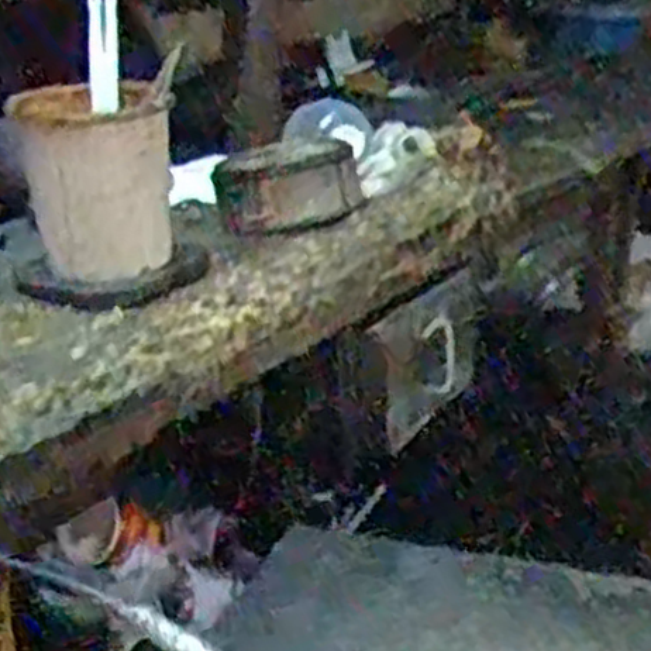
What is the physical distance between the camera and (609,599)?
492mm

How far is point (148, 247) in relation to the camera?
670 mm

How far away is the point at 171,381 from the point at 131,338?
3.1 cm

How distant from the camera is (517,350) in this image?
3.046 ft

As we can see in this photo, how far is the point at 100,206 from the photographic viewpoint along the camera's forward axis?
64.6 centimetres

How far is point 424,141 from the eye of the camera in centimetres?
89.7

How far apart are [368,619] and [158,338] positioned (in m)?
0.199

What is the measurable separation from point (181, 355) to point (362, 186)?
0.979 feet

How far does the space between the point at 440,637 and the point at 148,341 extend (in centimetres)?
22.8

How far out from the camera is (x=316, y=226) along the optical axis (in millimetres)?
773

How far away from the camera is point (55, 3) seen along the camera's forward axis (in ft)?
2.565

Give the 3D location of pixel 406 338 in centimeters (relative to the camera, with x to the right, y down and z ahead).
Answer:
(6.1, 1.0, 82.4)

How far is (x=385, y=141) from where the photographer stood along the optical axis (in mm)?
900

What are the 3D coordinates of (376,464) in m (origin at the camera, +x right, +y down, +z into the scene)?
(0.041, 0.112, 0.870)

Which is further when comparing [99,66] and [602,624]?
[99,66]

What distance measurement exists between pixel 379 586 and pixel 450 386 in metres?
0.373

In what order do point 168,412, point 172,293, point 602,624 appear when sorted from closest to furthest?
point 602,624 → point 168,412 → point 172,293

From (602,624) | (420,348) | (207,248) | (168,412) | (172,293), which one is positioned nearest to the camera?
(602,624)

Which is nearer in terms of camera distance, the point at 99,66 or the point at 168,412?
the point at 168,412

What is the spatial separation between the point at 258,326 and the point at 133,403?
0.364 ft

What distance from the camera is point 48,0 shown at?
0.767 meters

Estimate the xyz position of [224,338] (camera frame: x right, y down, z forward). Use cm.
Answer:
(-5.7, 0.8, 62.3)

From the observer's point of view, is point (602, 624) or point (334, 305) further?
point (334, 305)
